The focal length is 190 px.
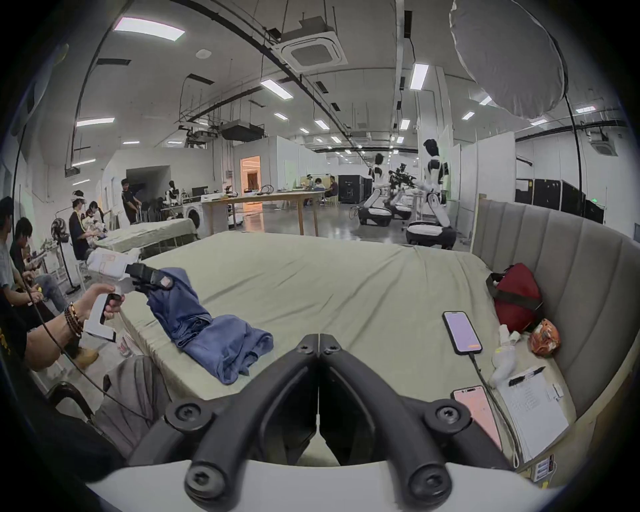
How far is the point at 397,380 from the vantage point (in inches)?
11.49

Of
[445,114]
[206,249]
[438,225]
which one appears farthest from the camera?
[445,114]

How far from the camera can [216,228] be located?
2865 mm

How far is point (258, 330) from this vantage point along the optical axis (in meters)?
0.392

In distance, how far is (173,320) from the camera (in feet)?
1.088

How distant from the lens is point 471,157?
7.677 ft

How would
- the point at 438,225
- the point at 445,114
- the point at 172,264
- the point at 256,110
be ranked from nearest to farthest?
the point at 172,264, the point at 438,225, the point at 445,114, the point at 256,110

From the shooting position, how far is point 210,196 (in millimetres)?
2591

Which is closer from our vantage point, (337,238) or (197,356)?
(197,356)

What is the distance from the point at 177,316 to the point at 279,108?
32.788 ft

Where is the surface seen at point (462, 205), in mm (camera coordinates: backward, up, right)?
(-2987, 1010, 2833)

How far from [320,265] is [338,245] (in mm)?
327

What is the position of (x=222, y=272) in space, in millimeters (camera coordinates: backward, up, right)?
(-760, -73, -429)

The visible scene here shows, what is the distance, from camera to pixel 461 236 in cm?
299.5

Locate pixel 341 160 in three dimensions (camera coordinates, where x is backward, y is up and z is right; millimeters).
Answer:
(-8007, 4428, 1003)

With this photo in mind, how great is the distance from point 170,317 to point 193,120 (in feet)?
23.727

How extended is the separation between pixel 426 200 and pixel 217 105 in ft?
19.890

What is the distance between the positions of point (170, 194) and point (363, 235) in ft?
19.600

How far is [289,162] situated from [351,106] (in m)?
4.160

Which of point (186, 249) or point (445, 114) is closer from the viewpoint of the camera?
point (186, 249)

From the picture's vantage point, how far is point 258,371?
321 mm

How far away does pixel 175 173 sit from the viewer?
5.409 m

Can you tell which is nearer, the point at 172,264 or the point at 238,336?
the point at 238,336
